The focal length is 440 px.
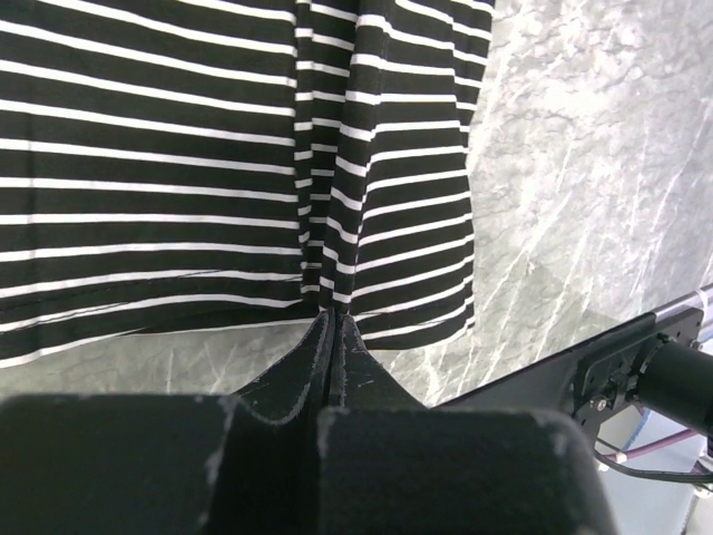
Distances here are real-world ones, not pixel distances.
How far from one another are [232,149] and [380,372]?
9.6 centimetres

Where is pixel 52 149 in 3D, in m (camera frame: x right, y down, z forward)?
(-0.087, -0.035, 0.124)

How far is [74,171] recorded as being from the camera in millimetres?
128

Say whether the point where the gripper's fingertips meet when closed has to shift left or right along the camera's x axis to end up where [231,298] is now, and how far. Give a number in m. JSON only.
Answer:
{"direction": "left", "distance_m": 0.041}

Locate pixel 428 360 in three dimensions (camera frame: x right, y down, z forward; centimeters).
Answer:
(4.1, 5.0, 24.4)

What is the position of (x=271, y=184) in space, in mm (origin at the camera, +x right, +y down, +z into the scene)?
(-30, -31, 158)

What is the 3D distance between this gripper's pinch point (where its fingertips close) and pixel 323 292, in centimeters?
3.0

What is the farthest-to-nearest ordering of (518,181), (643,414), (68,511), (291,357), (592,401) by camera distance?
1. (643,414)
2. (592,401)
3. (518,181)
4. (291,357)
5. (68,511)

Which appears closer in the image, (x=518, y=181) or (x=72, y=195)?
(x=72, y=195)

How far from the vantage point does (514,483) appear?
3.0cm

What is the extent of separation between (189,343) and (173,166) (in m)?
0.068

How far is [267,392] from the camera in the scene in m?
0.080

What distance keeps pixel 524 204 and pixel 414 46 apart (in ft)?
0.400

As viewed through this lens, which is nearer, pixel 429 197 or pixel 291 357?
pixel 291 357

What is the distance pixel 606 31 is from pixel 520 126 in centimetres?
8.4

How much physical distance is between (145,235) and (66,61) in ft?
0.174

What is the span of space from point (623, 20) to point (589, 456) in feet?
1.004

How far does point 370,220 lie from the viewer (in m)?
0.181

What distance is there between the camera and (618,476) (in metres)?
0.459

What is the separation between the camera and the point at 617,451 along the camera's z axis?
1.342 ft

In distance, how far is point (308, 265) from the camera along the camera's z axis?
0.178 meters

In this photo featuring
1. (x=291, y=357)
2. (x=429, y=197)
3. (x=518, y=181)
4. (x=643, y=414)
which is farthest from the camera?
(x=643, y=414)

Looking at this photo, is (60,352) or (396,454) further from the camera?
(60,352)

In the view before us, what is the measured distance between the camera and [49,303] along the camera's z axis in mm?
134

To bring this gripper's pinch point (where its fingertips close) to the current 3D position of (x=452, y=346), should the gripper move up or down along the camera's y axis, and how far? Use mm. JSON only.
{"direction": "down", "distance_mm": 26}

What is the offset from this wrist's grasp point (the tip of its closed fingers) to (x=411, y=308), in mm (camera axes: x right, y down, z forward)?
(32, 0, 53)

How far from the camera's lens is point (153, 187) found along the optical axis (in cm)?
13.9
